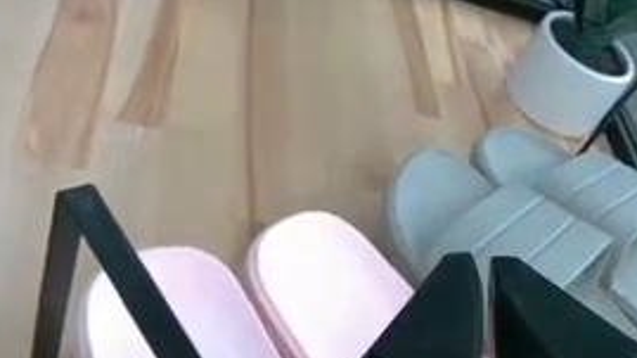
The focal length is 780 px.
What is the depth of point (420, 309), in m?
0.086
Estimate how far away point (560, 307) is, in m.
0.088
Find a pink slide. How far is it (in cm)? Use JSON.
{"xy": [327, 288], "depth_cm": 38.9}
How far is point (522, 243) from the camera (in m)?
0.428
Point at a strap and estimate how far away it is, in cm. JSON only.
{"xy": [517, 226], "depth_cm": 43.8}
